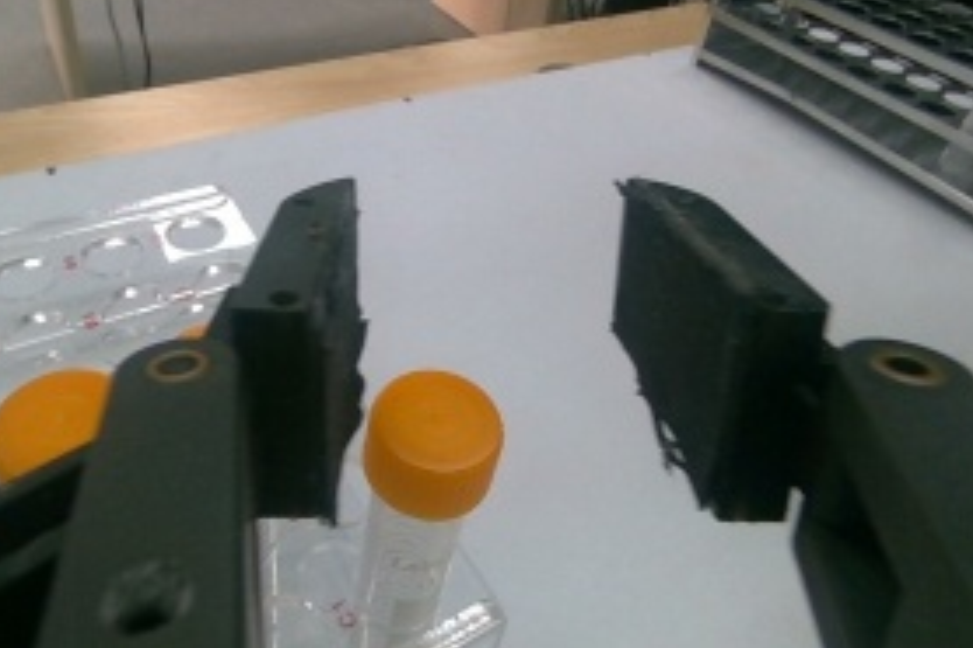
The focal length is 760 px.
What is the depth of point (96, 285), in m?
0.20
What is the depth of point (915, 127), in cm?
42.2
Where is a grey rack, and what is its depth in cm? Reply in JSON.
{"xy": [841, 40], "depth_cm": 45.7}
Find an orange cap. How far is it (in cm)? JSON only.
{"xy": [435, 432], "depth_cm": 11.4}
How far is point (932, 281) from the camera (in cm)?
35.8
